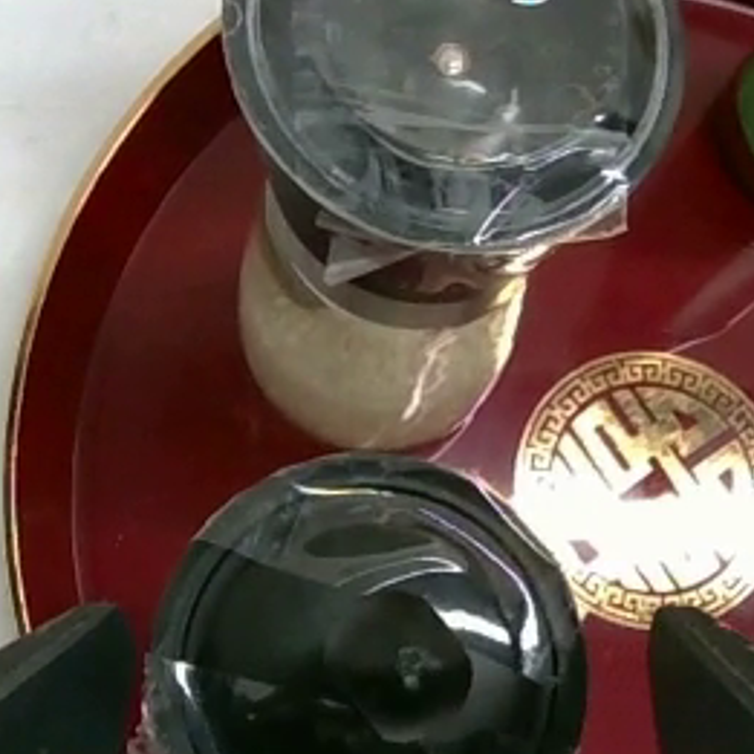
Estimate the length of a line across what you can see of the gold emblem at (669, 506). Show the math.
Actual size ≈ 7.0 cm
Endpoints: (576, 370), (735, 601)
Size in pixels = √((735 − 576)² + (601 − 370)²) = 280 px
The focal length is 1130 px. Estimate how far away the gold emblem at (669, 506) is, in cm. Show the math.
Depth = focal length × actual size / size in pixels = 1130 × 7.0 / 280 = 28.2 cm
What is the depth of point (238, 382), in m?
0.271
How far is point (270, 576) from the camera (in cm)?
15.4
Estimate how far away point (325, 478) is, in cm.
16.1
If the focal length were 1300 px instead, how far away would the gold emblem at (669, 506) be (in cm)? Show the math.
Depth = focal length × actual size / size in pixels = 1300 × 7.0 / 280 = 32.5 cm
